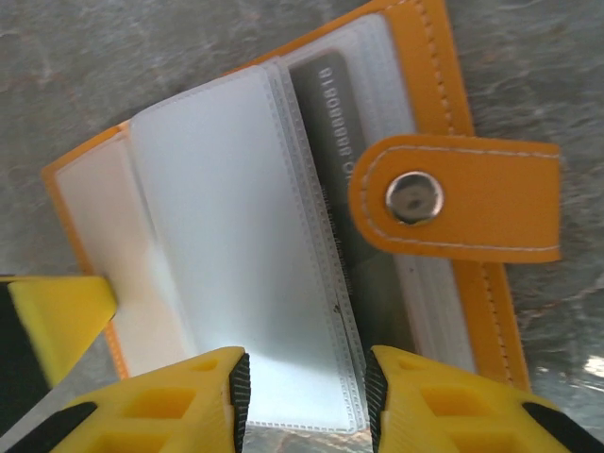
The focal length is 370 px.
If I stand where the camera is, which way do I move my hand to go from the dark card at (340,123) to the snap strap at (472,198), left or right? right
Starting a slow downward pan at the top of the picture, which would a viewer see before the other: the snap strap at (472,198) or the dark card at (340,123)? the dark card
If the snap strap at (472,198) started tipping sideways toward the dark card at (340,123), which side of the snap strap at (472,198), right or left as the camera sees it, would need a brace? left
